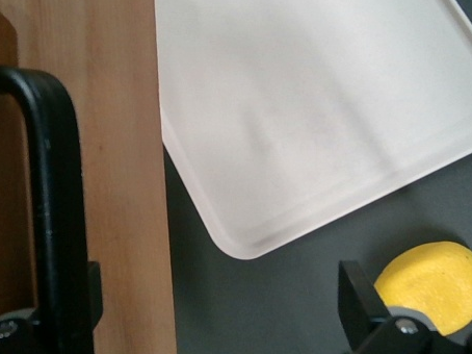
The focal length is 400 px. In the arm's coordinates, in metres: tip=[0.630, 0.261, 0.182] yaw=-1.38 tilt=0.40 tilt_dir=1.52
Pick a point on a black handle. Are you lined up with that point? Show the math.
Black handle: at (56, 191)
Going straight down, the gripper lands at: (322, 183)
Offset right in the image: about -0.018 m
Offset up in the image: about 0.038 m
Image right, in the arm's axes = (cos(yaw), sin(yaw)) = (cos(-1.38), sin(-1.38)) = (0.190, -0.982)
Image up, in the arm's axes = (-sin(yaw), cos(yaw)) = (0.982, 0.190)
Move = offset right * image right + offset up * image up = -0.018 * (0.190, -0.982) + 0.038 * (0.982, 0.190) = (0.034, 0.025) m
Goal = tip + move = (0.630, 0.261) + (0.034, 0.025) = (0.664, 0.286) m
Distance to move = sqrt(0.034^2 + 0.025^2) = 0.042 m
Lined up (within 0.02 m)? 0.042 >= 0.02, so no
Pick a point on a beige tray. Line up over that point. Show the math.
Beige tray: at (320, 67)
Going straight down, the gripper lands at: (322, 183)
Offset right in the image: about 0.000 m
Offset up in the image: about 0.098 m
Image right, in the arm's axes = (cos(yaw), sin(yaw)) = (cos(-1.38), sin(-1.38)) = (0.190, -0.982)
Image up, in the arm's axes = (-sin(yaw), cos(yaw)) = (0.982, 0.190)
Move = offset right * image right + offset up * image up = 0.000 * (0.190, -0.982) + 0.098 * (0.982, 0.190) = (0.096, 0.019) m
Goal = tip + move = (0.630, 0.261) + (0.096, 0.019) = (0.726, 0.280) m
Distance to move = sqrt(0.096^2 + 0.019^2) = 0.098 m
Lined up before the move (within 0.02 m)? 0.098 >= 0.02, so no
